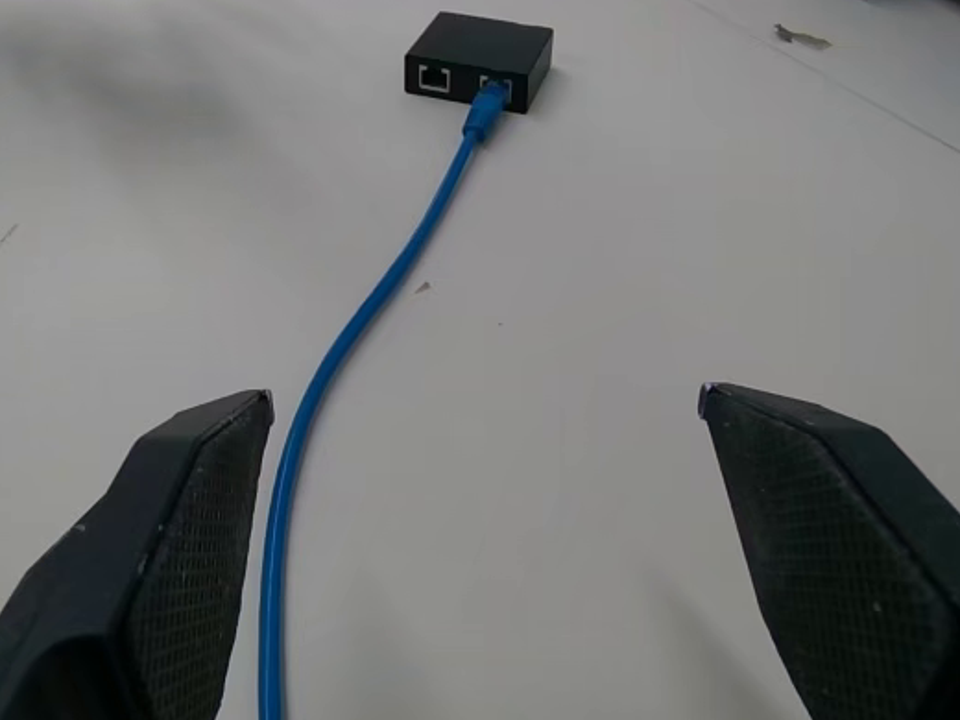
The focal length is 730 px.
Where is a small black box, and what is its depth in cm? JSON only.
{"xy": [458, 54], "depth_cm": 30.1}
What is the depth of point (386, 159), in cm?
28.0
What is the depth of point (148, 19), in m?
0.364
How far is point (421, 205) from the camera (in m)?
0.260
